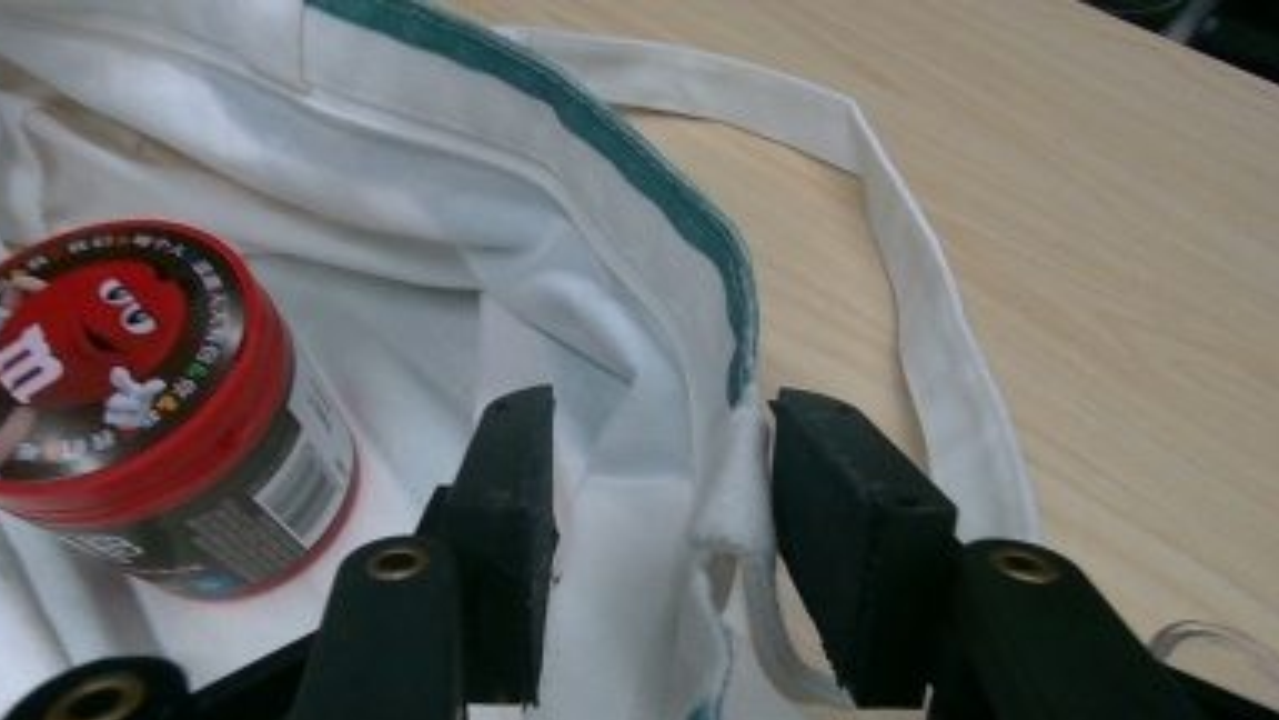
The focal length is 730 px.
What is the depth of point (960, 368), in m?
0.21
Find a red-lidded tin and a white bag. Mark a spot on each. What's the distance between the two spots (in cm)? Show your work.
Red-lidded tin: at (124, 408), depth ≈ 13.0 cm
White bag: at (487, 251), depth ≈ 19.3 cm
Offset across the image ≈ 6.9 cm
Depth offset = 19.3 - 13.0 = 6.3 cm
Total distance = sqrt(offset across the image^2 + depth offset^2) = sqrt(6.9^2 + 6.3^2) = 9.3 cm
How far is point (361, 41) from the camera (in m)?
0.17
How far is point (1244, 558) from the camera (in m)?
0.20
